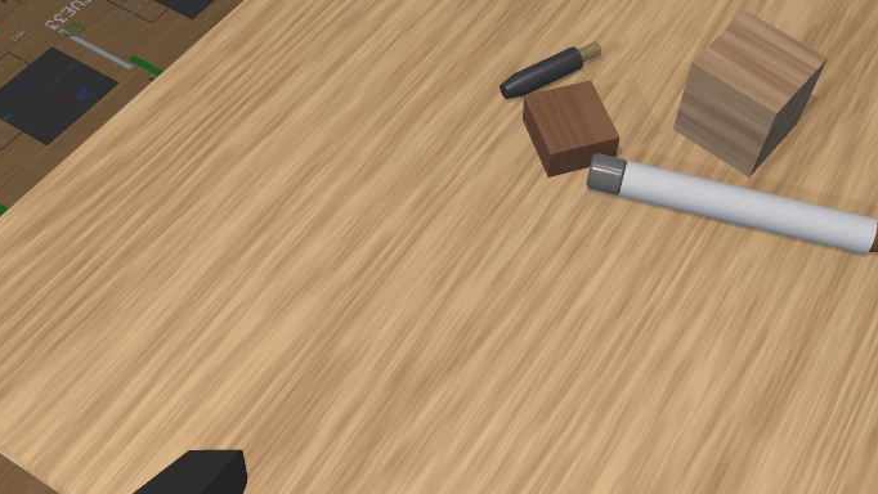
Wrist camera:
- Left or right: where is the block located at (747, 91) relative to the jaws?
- right
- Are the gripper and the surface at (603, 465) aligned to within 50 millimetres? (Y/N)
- N
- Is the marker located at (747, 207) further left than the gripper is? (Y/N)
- N
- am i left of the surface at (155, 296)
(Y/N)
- N
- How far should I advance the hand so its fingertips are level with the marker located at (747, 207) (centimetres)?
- ~19.7 centimetres
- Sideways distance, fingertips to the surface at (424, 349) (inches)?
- left: 2.0 inches
